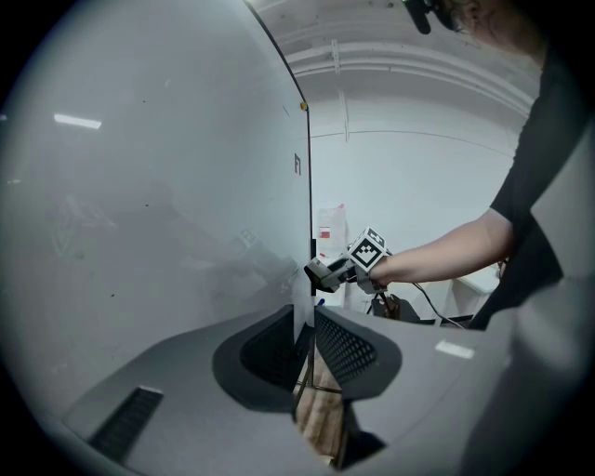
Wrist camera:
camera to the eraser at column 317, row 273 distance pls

15.5 inches

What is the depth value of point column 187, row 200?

4.2 inches

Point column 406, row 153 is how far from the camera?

43.6 inches

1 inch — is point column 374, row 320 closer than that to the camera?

no

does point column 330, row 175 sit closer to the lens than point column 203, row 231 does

no

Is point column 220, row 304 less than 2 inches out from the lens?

no

